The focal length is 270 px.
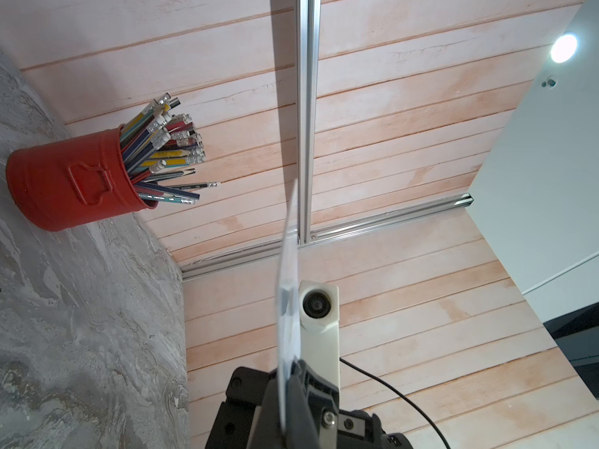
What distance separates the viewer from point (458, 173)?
0.88 meters

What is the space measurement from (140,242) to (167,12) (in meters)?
0.37

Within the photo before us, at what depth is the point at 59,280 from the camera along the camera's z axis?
0.969 feet

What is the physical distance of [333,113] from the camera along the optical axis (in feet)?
1.87

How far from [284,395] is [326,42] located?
1.664 feet

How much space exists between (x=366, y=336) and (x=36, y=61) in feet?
2.68

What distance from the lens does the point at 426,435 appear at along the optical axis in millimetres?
625

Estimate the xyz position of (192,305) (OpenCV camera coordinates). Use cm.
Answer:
(-31.5, 22.2, 76.3)

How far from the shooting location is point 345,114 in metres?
0.58

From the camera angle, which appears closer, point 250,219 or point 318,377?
point 318,377

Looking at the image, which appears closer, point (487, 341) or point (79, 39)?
point (79, 39)

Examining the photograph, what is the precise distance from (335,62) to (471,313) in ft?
2.32

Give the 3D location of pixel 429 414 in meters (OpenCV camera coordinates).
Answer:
(0.309, 0.425, 0.648)

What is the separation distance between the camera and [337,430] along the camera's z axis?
0.538 ft

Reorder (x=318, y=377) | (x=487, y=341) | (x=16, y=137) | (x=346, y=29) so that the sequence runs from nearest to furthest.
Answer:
1. (x=318, y=377)
2. (x=16, y=137)
3. (x=346, y=29)
4. (x=487, y=341)

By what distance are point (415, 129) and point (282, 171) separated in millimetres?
333

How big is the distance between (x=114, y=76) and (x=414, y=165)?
708 mm

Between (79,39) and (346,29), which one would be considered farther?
(346,29)

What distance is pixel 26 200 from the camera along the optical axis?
0.27 meters

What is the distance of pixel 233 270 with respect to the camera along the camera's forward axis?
0.83 metres

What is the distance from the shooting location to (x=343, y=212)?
0.85 meters

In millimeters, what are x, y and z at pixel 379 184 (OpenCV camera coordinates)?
(224, -103, 796)

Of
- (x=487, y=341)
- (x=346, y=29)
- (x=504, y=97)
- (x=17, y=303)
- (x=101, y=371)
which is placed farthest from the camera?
(x=487, y=341)
